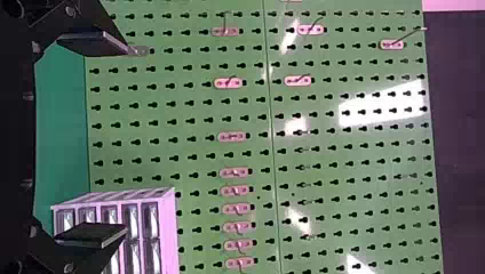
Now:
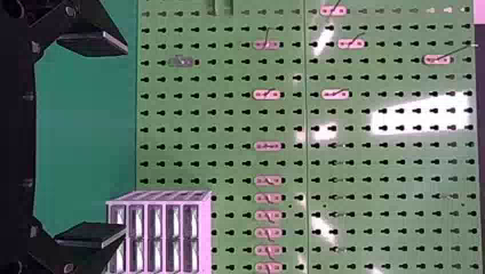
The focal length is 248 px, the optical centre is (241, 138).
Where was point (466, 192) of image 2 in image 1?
[423, 171]
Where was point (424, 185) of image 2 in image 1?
[387, 167]
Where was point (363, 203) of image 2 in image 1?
[330, 189]
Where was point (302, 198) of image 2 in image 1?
[270, 188]
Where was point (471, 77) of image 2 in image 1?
[423, 60]
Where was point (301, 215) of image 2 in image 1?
[270, 205]
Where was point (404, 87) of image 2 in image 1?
[363, 72]
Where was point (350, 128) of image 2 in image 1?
[314, 114]
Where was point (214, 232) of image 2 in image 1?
[180, 231]
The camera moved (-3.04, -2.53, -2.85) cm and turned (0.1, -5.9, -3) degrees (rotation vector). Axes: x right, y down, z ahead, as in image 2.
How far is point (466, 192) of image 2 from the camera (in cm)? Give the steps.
Match in image 1: (423, 171)
Lens distortion: small
With the camera's turn undone = (423, 171) rotated by (-0.1, 5.9, 3) degrees = (463, 185)
Disparity in y = 185 − 192 = -7 px, too small to triangulate
Estimated depth ≈ 70.8 cm
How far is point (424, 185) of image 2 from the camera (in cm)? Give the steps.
Match in image 1: (387, 167)
Lens distortion: small
With the camera's turn undone = (387, 167) rotated by (-0.1, 5.9, 3) degrees = (422, 178)
Disparity in y = 178 − 185 = -7 px, too small to triangulate
Estimated depth ≈ 71.1 cm
